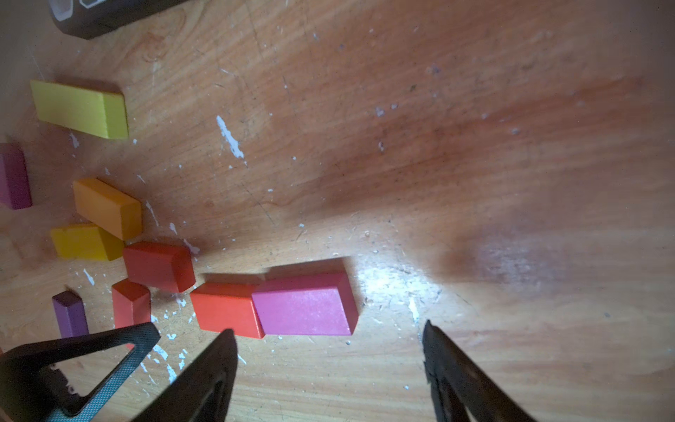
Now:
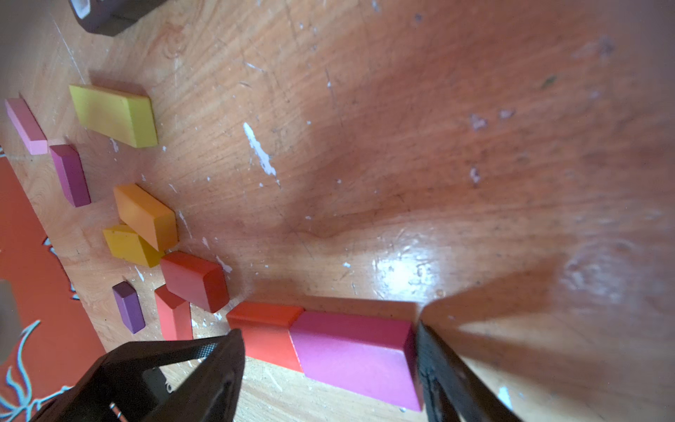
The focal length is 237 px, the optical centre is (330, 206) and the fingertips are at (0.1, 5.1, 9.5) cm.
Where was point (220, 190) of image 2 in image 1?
[191, 176]
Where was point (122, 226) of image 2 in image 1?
[76, 223]
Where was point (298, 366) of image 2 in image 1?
[259, 331]
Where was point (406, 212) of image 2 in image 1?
[342, 176]
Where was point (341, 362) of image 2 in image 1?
[296, 311]
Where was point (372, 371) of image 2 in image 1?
[320, 312]
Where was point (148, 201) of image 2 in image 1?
[112, 192]
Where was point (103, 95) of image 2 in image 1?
[72, 90]
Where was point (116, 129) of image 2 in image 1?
[84, 122]
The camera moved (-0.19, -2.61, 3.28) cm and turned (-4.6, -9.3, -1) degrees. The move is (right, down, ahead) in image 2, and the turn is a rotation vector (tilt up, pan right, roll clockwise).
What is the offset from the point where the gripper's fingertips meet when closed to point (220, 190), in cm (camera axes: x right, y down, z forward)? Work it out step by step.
In image 1: (191, 176)
Lens distortion: small
Without the rotation = (191, 176) rotated by (4.6, 9.3, 1) degrees = (238, 157)
Disparity in y = 157 − 190 = -33 px
Pixels from centre = 157 − 206 = -49 px
Depth = (focal length × move down − pixels from centre × move ahead) / disparity = (237 × (-2.61) − (-49) × 3.28) / (-33) = (-618.57 − (-160.72)) / (-33) = -457.85 / (-33) = 13.9 cm
Right of the camera = (x − centre x) × depth / focal length = (220 − 330) × 13.9 / 237 = -6.5 cm
Down from the camera = (y − centre y) × depth / focal length = (190 − 206) × 13.9 / 237 = -0.9 cm
From the fingertips = (right, down, depth) − fingertips = (-6.5, -0.9, 13.9) − (0.1, 5.1, 9.5) = (-6.6, -6.0, 4.4) cm
Would closing now pinch that exact spot? no
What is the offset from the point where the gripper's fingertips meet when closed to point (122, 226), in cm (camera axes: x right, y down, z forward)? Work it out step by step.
In image 1: (76, 223)
Lens distortion: small
Without the rotation = (76, 223) rotated by (4.6, 9.3, 1) degrees = (147, 199)
Disparity in y = 199 − 226 = -27 px
Pixels from centre = 199 − 206 = -7 px
Depth = (focal length × move down − pixels from centre × move ahead) / disparity = (237 × (-2.61) − (-7) × 3.28) / (-27) = (-618.57 − (-22.96)) / (-27) = -595.61 / (-27) = 22.1 cm
Right of the camera = (x − centre x) × depth / focal length = (122 − 330) × 22.1 / 237 = -19.4 cm
Down from the camera = (y − centre y) × depth / focal length = (226 − 206) × 22.1 / 237 = 1.9 cm
From the fingertips = (right, down, depth) − fingertips = (-19.4, 1.9, 22.1) − (0.1, 5.1, 9.5) = (-19.5, -3.2, 12.6) cm
Would closing now pinch that exact spot? no
